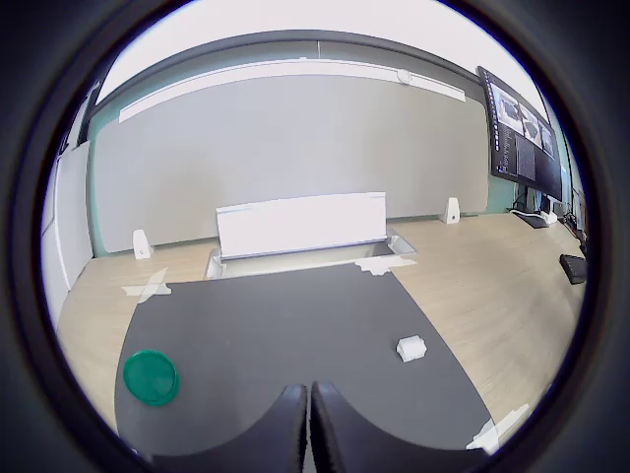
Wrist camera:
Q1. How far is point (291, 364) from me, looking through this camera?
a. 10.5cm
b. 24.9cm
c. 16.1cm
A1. b.

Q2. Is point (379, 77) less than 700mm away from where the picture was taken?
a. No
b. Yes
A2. b.

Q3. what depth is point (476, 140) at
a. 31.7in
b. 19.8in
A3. b.

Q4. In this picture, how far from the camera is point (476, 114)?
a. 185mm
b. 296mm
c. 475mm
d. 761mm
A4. c.

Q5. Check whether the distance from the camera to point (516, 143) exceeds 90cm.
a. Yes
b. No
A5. b.

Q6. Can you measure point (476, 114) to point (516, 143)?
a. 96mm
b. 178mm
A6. b.

